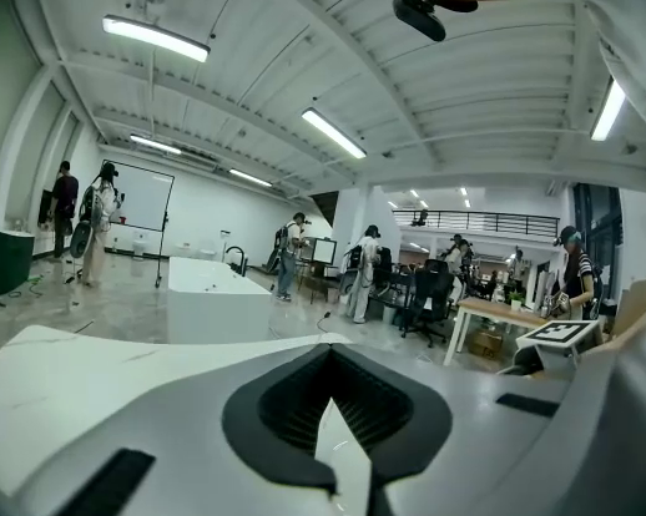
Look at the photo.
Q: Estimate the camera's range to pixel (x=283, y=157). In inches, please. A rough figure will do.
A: approx. 160 inches
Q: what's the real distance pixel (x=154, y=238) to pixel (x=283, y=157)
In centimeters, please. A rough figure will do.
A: approx. 394 centimeters
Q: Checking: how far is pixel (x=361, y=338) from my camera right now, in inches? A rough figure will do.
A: approx. 93 inches
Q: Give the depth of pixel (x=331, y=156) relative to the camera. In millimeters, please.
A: approx. 3696 millimeters
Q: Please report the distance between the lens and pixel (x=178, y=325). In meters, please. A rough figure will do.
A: approx. 1.07 meters
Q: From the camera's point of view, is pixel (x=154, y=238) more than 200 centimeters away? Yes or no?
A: yes
